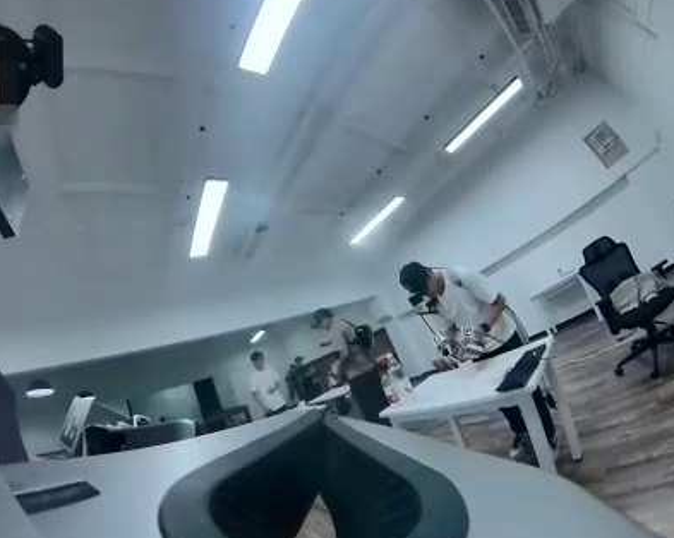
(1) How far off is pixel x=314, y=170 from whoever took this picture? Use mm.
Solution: 3907
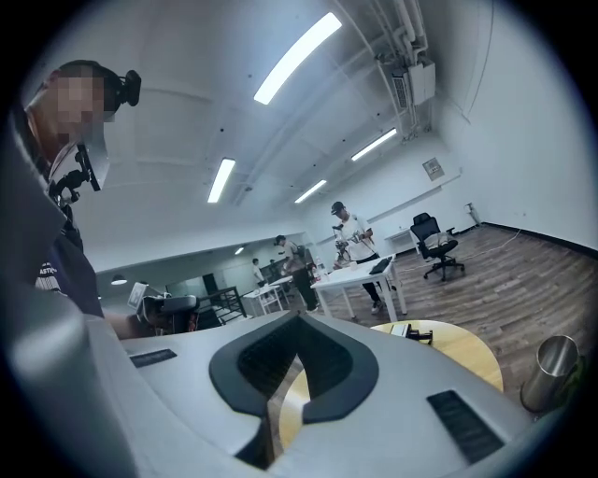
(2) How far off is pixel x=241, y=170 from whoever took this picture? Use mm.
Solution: 3632
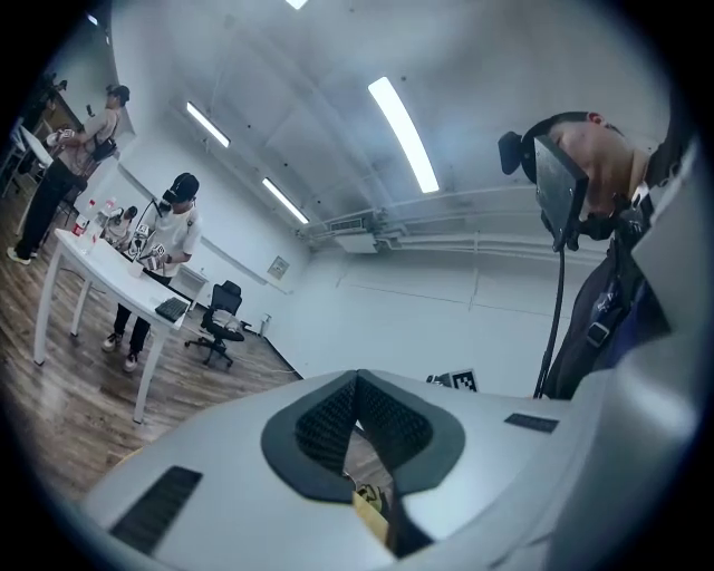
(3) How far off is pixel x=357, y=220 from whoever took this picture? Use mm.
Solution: 3265
